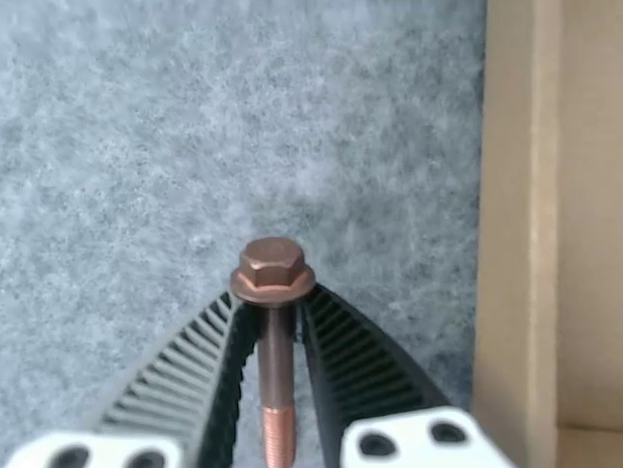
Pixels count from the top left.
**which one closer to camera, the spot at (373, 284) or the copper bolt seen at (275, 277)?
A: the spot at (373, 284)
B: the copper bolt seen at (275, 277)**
B: the copper bolt seen at (275, 277)

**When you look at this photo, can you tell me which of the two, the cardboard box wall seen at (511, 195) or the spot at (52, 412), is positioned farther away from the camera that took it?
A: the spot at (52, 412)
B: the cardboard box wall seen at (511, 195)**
A: the spot at (52, 412)

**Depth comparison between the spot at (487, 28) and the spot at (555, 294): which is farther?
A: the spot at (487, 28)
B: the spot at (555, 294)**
A: the spot at (487, 28)

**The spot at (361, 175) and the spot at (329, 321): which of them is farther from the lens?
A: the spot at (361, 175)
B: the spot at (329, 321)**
A: the spot at (361, 175)

